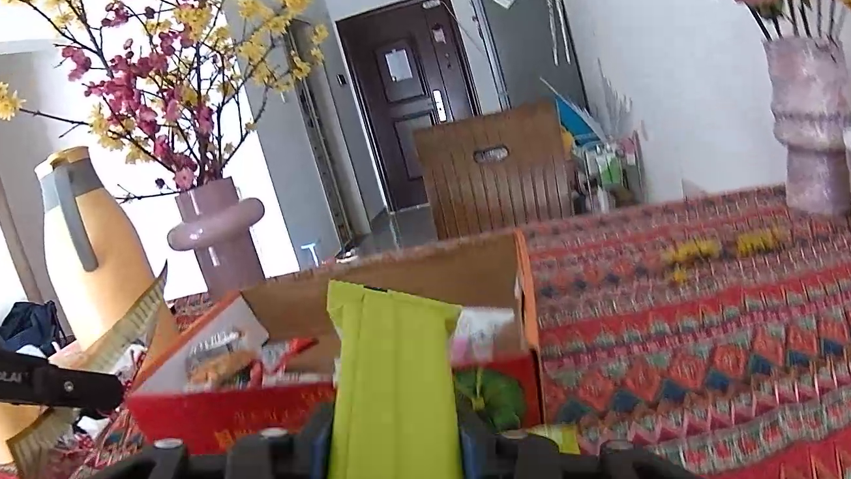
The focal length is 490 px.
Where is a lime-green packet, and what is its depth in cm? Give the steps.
Position in the image: (393, 402)
Endpoints: (335, 412), (456, 416)
Span in pixels = √((456 − 335)² + (416 − 412)²) = 121 px
Actual span ≈ 3.0 cm
Distance = focal length × actual span ÷ span in pixels = 490 × 3.0 ÷ 121 = 12.1 cm
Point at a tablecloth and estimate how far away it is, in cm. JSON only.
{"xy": [719, 350], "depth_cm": 30.4}
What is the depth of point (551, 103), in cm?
112.2
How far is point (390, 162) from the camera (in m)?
4.858
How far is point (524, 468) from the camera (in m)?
0.082
